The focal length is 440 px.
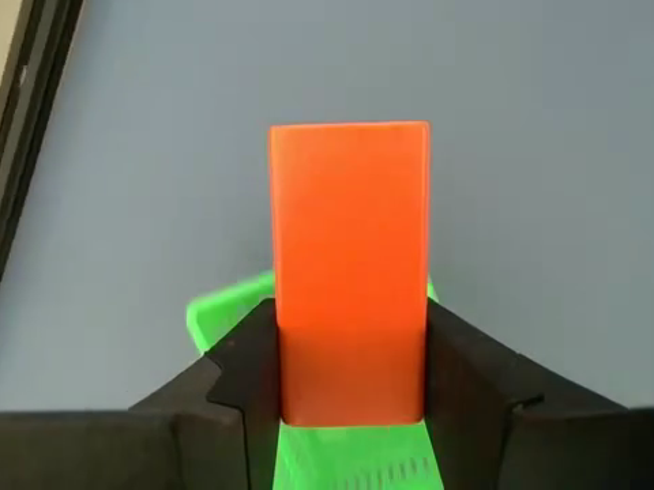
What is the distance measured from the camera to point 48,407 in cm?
28.6

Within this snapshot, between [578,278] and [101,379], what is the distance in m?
0.295

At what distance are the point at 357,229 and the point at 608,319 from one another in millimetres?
229

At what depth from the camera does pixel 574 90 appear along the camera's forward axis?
237 mm

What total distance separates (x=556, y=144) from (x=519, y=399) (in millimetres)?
218

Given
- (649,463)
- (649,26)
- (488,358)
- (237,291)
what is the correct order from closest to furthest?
(649,463)
(488,358)
(237,291)
(649,26)

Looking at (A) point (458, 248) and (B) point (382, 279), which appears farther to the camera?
(A) point (458, 248)

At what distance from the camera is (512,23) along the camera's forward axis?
0.235 metres

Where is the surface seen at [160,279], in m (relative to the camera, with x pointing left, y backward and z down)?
(0.104, -0.269, 0.022)

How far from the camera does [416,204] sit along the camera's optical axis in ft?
0.283

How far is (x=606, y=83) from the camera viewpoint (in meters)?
0.236

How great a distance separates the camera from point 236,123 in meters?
0.252

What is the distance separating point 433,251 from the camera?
0.254 m

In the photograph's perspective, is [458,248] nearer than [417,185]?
No

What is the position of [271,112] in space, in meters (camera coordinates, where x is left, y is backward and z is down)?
(0.032, -0.250, -0.075)

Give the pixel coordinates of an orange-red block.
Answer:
(350, 266)

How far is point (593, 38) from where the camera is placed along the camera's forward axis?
0.233m

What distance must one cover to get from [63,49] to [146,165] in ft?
0.267
